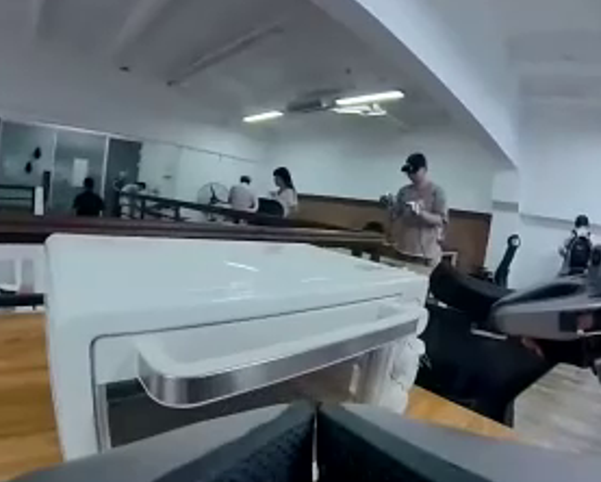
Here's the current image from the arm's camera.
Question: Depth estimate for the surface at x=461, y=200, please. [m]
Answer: About 4.79 metres.

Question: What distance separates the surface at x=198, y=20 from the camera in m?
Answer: 3.61 metres from the camera.

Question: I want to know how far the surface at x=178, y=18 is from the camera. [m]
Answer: I'd estimate 3.56 metres.

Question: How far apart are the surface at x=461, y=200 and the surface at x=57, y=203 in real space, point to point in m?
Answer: Around 6.79 metres.

